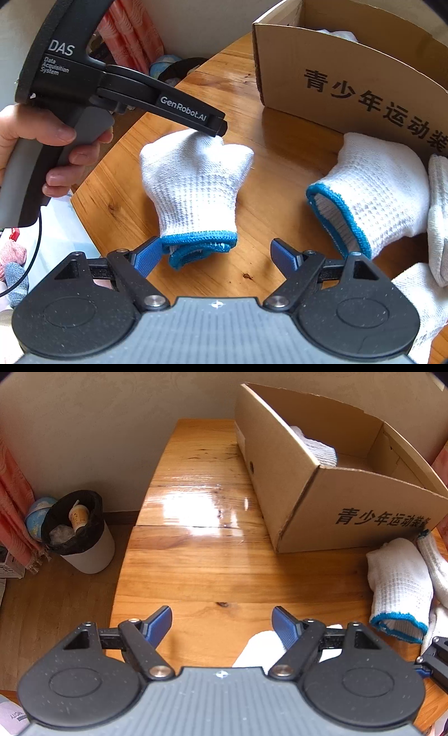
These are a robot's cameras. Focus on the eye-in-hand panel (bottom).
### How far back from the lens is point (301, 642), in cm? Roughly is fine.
8 cm

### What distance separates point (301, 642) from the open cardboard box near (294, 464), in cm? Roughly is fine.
12 cm

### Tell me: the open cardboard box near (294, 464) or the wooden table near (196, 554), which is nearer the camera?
the open cardboard box

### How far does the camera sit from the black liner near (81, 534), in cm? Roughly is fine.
53 cm

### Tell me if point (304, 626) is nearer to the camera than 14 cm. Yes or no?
yes

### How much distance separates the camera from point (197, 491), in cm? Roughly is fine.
24 cm

